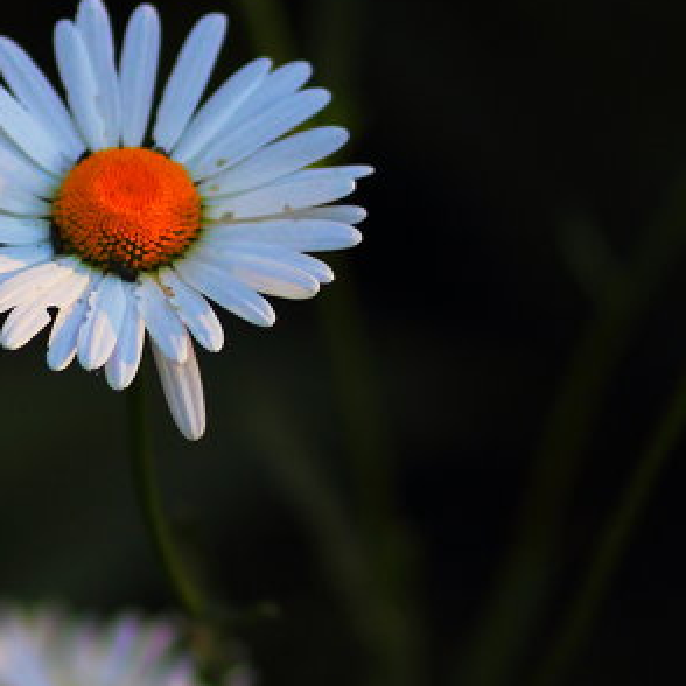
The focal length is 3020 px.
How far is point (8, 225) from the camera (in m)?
0.276
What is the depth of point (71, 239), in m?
0.275
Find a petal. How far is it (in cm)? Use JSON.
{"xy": [285, 194], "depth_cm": 26.9}
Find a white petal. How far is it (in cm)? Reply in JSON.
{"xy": [278, 159], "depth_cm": 27.1}
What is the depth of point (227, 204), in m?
0.276
